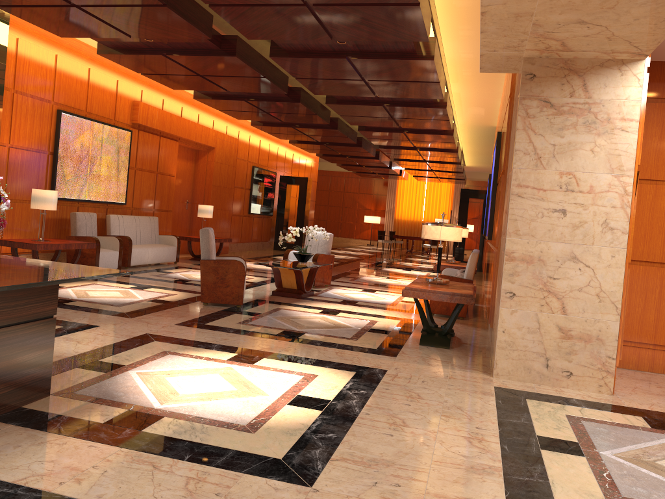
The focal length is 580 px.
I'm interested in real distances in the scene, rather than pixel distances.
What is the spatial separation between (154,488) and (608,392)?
3.74 meters

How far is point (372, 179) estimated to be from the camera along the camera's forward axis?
99.0 ft

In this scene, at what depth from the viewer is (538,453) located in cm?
329

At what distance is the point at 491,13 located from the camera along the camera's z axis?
397 cm

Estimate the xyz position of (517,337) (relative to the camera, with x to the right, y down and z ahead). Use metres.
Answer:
(1.57, 0.94, 4.87)

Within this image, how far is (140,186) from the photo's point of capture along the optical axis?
38.4ft

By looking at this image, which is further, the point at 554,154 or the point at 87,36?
the point at 87,36

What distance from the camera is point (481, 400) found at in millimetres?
4221

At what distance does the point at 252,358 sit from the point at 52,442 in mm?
2087

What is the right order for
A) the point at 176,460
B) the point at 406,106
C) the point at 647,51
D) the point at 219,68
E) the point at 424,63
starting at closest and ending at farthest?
the point at 176,460
the point at 647,51
the point at 424,63
the point at 219,68
the point at 406,106

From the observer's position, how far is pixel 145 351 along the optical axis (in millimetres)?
4745

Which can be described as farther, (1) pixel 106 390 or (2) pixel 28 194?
(2) pixel 28 194

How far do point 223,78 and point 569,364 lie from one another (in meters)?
6.70

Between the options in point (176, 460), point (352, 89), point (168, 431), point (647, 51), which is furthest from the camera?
point (352, 89)

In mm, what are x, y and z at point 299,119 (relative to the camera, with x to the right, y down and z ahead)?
(-707, -2298, 12410)

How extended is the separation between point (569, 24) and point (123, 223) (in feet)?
28.8

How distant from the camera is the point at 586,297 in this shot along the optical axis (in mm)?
4738

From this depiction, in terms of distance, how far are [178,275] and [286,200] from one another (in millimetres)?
9383

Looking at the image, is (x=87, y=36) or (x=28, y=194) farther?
(x=28, y=194)

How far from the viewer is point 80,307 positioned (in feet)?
20.9

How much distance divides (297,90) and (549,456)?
8.44 meters

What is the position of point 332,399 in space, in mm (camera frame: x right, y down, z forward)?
(-2, 1182, 3939)

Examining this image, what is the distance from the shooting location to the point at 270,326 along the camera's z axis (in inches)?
247
